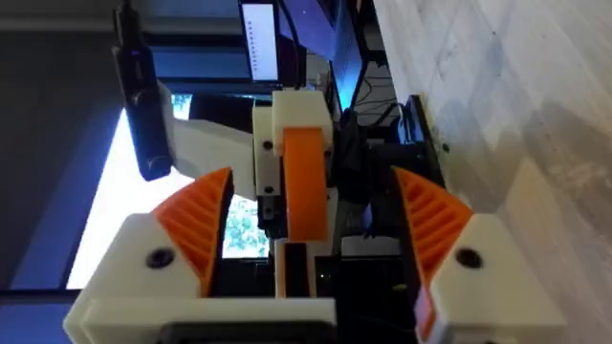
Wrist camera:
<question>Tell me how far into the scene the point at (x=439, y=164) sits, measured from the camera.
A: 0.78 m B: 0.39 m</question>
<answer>B</answer>
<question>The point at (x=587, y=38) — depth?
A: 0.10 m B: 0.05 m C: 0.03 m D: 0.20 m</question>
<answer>D</answer>
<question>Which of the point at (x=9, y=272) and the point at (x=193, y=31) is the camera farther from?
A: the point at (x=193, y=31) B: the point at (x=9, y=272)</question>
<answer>A</answer>
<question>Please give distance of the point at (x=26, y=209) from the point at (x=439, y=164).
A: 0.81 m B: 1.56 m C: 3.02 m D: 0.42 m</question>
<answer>C</answer>
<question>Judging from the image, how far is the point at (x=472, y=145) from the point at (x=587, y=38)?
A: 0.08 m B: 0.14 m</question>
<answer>B</answer>
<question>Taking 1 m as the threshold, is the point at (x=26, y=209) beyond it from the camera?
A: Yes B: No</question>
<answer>A</answer>
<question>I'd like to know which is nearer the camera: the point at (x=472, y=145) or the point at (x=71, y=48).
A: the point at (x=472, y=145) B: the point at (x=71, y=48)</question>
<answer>A</answer>
